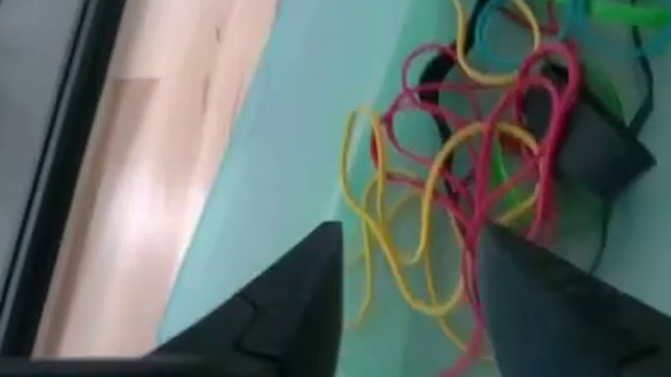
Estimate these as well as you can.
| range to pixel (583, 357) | 6.6 centimetres |
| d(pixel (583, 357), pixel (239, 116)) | 24.1 centimetres |
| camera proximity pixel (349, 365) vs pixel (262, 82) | pixel (349, 365) |
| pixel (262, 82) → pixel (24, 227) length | 17.2 centimetres |
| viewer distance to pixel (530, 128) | 18.6 centimetres |
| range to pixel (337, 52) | 26.3 centimetres |
